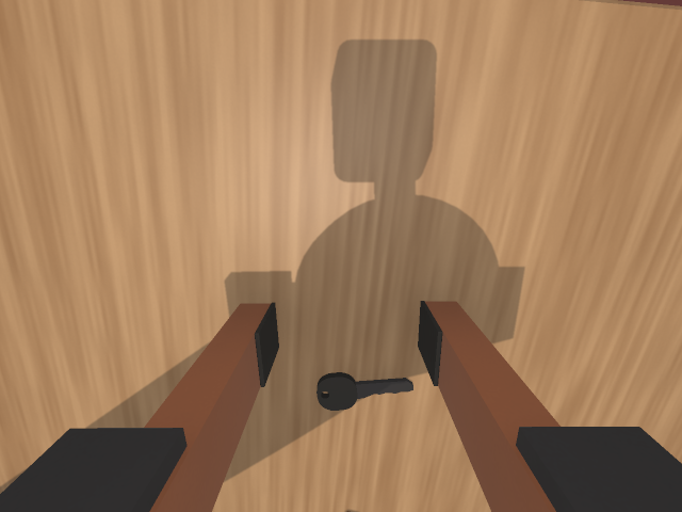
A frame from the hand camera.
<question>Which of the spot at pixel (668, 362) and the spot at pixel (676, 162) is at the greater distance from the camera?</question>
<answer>spot at pixel (668, 362)</answer>
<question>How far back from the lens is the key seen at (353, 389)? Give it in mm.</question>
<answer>136</answer>
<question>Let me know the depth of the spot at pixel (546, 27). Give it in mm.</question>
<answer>98</answer>
